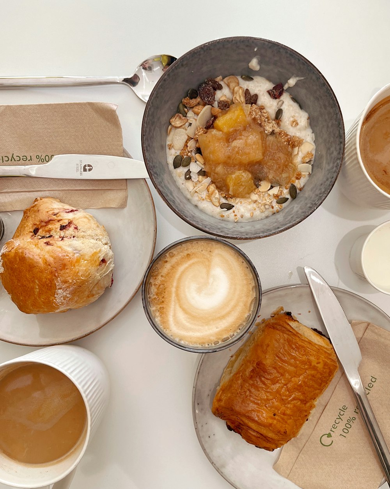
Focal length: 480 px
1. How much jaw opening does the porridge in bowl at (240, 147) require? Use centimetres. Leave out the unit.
12.0
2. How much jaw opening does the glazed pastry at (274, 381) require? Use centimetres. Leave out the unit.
8.0
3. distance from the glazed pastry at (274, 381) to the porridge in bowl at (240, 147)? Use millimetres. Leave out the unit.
195
